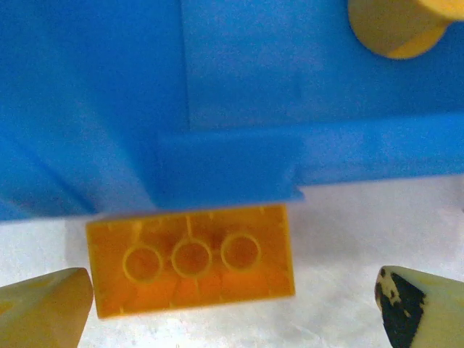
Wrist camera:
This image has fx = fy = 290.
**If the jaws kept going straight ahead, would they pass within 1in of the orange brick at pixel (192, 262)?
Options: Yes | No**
Yes

